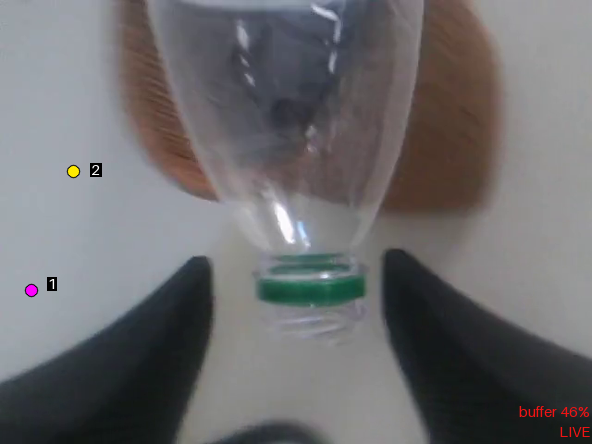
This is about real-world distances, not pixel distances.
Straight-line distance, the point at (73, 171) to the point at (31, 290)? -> 10.3 cm.
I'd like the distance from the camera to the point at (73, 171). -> 33.1 cm.
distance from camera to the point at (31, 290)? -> 35.5 cm.
